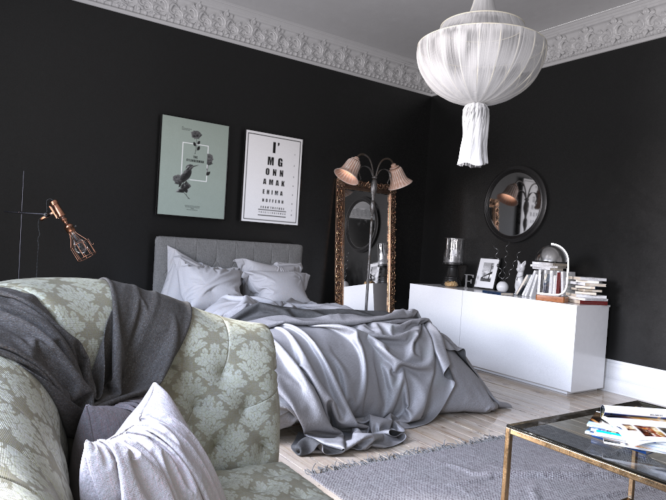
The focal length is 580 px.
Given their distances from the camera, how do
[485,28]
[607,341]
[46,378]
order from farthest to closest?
[607,341] > [485,28] > [46,378]

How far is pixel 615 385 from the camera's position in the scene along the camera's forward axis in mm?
5814

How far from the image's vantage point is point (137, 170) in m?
6.02

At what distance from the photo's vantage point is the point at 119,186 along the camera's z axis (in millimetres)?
5927

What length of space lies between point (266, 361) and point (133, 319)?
580 mm

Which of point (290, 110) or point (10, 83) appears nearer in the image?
point (10, 83)

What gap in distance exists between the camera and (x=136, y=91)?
5.97m

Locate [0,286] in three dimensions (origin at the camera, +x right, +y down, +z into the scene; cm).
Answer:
(-100, 8, 173)

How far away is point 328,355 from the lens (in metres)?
4.16

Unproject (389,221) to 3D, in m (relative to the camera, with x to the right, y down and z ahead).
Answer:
(0.76, -0.54, 7.84)

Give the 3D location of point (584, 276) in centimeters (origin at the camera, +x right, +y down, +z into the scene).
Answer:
(270, 16, 619)

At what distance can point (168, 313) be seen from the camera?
2176 millimetres

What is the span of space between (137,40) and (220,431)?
4996 millimetres

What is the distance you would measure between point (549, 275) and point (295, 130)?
134 inches

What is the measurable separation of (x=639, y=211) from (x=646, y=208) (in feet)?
0.23

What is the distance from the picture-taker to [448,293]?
6.93 meters

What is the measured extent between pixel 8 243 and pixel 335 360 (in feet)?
11.2

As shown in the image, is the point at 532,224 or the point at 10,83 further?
the point at 532,224

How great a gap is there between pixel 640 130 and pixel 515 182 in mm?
1527

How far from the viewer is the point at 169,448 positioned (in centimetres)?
133

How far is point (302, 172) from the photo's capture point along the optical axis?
23.2 feet

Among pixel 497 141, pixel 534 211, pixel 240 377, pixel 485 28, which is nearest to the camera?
pixel 240 377

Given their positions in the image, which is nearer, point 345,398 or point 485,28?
point 485,28
